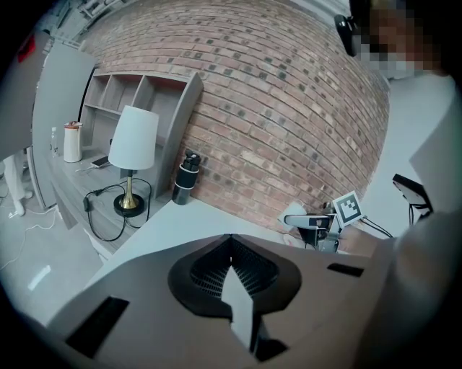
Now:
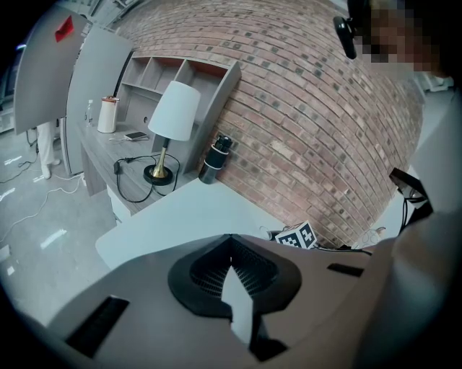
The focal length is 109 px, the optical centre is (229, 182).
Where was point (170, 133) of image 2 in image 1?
[131, 164]
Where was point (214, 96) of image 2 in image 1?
[176, 113]
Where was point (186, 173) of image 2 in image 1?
[159, 196]
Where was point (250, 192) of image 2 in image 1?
[227, 204]
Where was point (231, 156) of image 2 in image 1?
[203, 172]
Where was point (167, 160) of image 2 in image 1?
[137, 185]
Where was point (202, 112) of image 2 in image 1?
[165, 131]
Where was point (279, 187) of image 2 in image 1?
[255, 196]
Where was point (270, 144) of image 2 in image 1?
[240, 155]
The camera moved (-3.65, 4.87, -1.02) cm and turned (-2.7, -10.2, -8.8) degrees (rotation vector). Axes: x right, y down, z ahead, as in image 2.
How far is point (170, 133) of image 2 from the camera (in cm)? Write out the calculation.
Same point in image 1: (131, 164)
Lens distortion: too large to triangulate
Estimated depth ~ 30.0 cm
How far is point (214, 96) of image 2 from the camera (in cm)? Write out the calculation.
Same point in image 1: (176, 113)
Lens distortion: too large to triangulate
Estimated depth ~ 38.3 cm
